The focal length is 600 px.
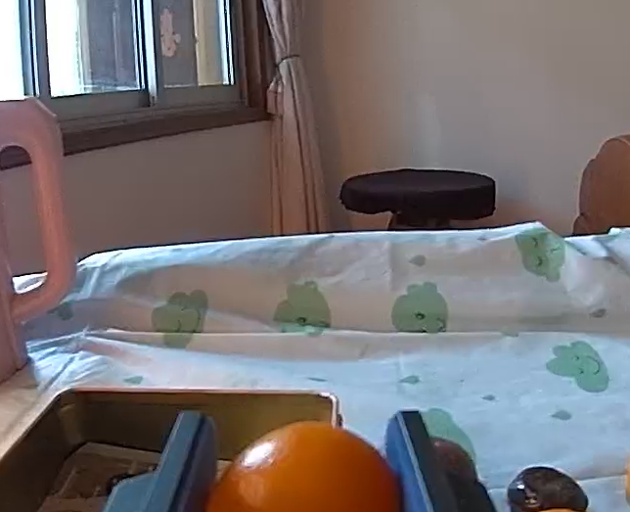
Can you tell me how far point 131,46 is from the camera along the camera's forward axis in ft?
6.027

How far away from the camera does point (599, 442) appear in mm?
300

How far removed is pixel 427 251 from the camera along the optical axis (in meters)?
0.499

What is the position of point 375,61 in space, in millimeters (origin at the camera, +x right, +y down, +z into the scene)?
(274, -883, 2606)

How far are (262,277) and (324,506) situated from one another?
15.52 inches

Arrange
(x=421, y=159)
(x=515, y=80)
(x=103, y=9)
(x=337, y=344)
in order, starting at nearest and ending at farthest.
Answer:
1. (x=337, y=344)
2. (x=103, y=9)
3. (x=515, y=80)
4. (x=421, y=159)

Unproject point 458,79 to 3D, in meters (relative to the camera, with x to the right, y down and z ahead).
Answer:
(0.632, -0.778, 2.509)

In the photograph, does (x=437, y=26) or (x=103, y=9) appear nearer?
(x=103, y=9)

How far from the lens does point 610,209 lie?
1.696 m

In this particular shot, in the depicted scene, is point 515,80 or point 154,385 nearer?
point 154,385

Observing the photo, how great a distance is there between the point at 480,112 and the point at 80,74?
1682mm

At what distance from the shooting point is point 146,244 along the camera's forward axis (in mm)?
1782

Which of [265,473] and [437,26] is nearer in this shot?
[265,473]

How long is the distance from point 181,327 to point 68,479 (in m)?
0.186

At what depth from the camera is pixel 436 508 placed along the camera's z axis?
0.085 metres

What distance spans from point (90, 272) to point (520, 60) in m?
2.353

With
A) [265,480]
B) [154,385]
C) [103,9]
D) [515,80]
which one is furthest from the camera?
[515,80]

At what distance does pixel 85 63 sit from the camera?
1.633 metres

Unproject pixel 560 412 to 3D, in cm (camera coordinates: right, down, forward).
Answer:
(15.2, 9.5, 33.9)

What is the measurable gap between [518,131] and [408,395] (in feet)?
7.740

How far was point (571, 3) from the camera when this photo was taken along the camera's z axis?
7.355ft

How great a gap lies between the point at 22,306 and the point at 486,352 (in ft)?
1.158

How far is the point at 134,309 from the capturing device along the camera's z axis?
46.8 cm
